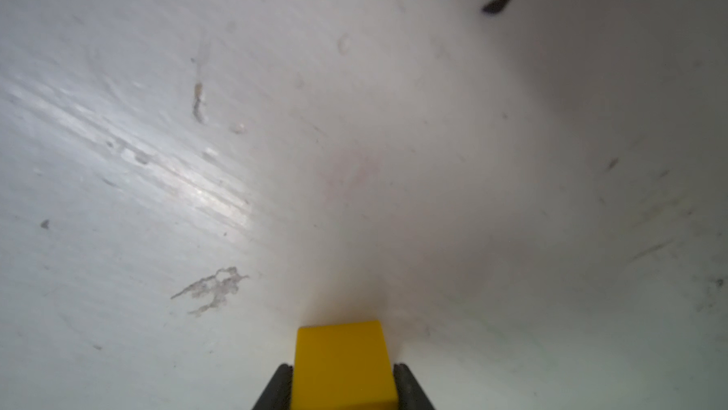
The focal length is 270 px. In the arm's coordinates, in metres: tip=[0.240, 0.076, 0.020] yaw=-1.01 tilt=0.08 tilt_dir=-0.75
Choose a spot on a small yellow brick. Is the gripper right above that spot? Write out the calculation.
Small yellow brick: pixel (339, 349)
Going straight down, the gripper lands at: (341, 378)
Error right in the picture ≈ -0.001 m
Error up in the picture ≈ 0.010 m
Picture right, in the arm's axes = (cos(yaw), sin(yaw)) = (cos(-1.01), sin(-1.01)) = (0.532, -0.847)
Picture up, in the arm's axes = (-sin(yaw), cos(yaw)) = (0.847, 0.532)
Move = error right × picture right + error up × picture up = -0.001 × (0.532, -0.847) + 0.010 × (0.847, 0.532) = (0.008, 0.006) m
Target = tip + move = (0.240, 0.076) + (0.008, 0.006) = (0.248, 0.082) m
Distance to move = √(0.008² + 0.006²) = 0.010 m
Lined up (within 0.02 m)? 0.010 < 0.02, so yes
